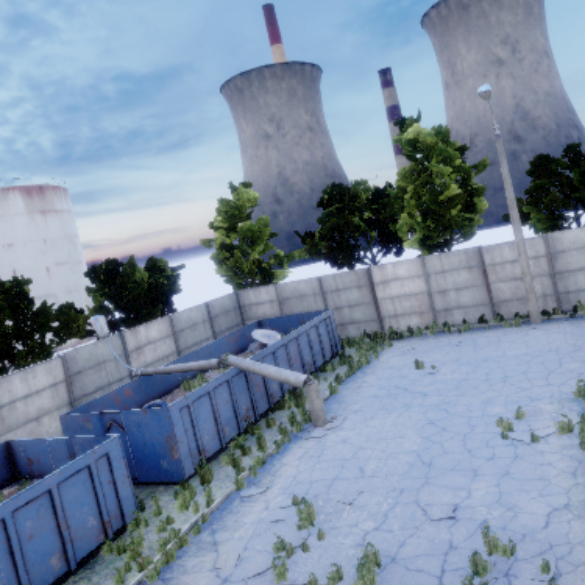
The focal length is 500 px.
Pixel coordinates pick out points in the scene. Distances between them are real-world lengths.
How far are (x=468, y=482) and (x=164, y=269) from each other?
21.6 metres

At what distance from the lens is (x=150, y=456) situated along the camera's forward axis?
49.6ft

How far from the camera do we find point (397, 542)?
9.86 m

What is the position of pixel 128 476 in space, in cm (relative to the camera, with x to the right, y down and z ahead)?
(-396, 447, 1322)

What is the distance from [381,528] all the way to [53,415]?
1372 centimetres

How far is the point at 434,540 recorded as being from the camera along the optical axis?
31.5 ft

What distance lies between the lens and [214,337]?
27828 mm

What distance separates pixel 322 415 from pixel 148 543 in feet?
20.1

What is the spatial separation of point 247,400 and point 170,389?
4.41 metres

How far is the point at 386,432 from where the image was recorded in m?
14.7

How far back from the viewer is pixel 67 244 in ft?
184

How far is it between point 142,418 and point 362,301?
14.4 meters

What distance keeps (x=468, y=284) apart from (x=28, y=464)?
62.0 feet

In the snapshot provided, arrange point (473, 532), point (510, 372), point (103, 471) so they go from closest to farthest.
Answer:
point (473, 532)
point (103, 471)
point (510, 372)

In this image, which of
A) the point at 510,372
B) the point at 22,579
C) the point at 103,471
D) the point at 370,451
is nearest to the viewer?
the point at 22,579

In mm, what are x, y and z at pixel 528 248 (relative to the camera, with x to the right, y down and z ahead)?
(10924, -2056, 22043)

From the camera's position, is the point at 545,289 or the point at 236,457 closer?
the point at 236,457

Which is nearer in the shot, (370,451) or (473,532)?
(473,532)

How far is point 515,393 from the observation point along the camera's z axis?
1496 cm

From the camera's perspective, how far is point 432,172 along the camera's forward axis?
88.0ft

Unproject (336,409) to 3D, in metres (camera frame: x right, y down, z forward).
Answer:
(1.60, 3.96, 17.60)

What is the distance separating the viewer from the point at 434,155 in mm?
24992

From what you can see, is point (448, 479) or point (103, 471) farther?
point (103, 471)
